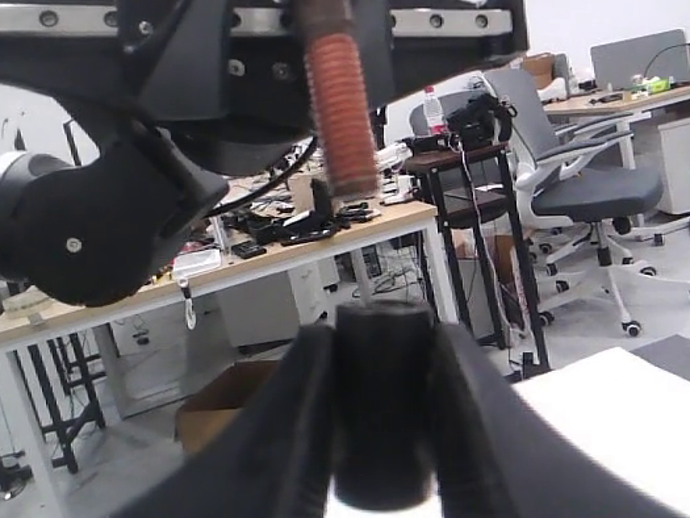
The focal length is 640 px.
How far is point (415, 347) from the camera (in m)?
0.110
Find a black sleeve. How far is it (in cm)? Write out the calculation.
Position in the image: (381, 414)
Edge pixels: (384, 300), (384, 510)
Apparent size = 510 − 300 = 210 px
Real size ≈ 3.3 cm
Depth = focal length × real size ÷ apparent size = 640 × 3.3 ÷ 210 = 10.1 cm
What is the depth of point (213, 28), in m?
0.145
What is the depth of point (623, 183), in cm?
264.4
